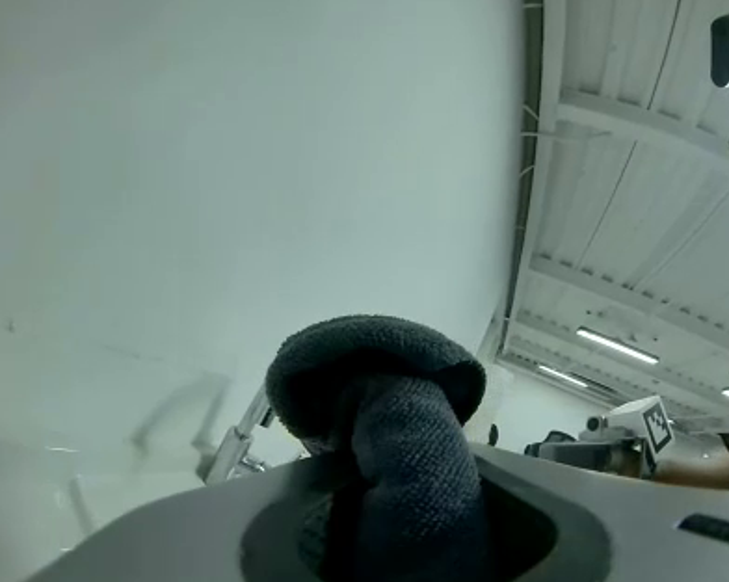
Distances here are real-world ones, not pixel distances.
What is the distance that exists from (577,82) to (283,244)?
190.0cm

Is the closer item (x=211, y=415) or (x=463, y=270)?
(x=211, y=415)

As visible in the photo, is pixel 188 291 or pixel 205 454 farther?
pixel 205 454

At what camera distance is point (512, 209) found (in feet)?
6.519

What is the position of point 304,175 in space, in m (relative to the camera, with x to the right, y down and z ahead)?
(-0.106, -0.195, 0.466)

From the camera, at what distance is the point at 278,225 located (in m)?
0.459

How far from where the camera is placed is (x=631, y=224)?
64.52 inches

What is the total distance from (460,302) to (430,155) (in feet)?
3.360

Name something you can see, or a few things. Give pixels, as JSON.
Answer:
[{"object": "bunched cloth", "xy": [391, 458]}]

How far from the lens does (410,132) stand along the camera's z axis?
2.126 ft

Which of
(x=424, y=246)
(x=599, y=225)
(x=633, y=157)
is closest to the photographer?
(x=424, y=246)

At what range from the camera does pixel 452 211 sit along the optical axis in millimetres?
1049

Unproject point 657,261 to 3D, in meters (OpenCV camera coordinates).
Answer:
(2.574, -0.314, 1.687)

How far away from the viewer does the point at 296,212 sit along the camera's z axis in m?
0.480

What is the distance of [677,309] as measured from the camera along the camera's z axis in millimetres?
1879

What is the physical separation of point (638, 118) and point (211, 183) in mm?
1954

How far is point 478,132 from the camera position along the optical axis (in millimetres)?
989

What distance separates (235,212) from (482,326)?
8.755 ft
